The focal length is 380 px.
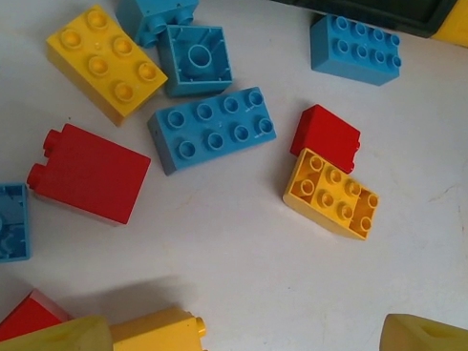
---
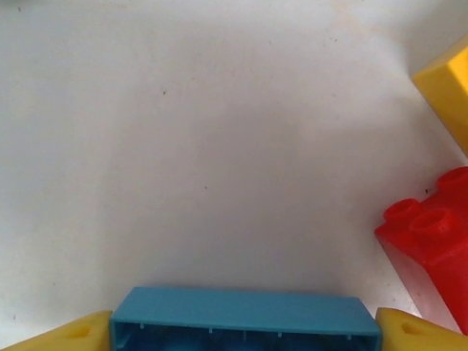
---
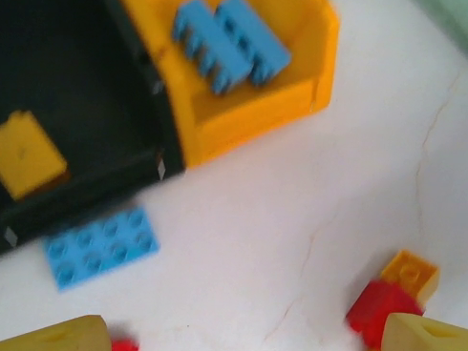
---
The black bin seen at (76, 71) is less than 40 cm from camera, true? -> Yes.
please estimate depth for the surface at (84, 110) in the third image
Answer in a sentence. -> The surface at (84, 110) in the third image sits about 26.0 cm away.
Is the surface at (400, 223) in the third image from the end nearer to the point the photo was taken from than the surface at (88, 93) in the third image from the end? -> No.
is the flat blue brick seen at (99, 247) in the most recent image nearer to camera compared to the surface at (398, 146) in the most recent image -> Yes.
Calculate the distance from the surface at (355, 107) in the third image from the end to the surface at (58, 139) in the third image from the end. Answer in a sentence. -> I get 20.0 cm.
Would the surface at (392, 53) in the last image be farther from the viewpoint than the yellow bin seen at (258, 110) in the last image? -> Yes.
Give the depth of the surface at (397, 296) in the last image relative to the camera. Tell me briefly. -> 26.1 cm.
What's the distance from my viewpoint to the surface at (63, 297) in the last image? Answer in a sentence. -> The depth is 23.3 cm.
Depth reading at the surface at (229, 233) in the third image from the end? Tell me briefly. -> Roughly 21.4 cm.
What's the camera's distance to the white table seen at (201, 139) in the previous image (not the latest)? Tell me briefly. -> Somewhere near 10.4 cm.
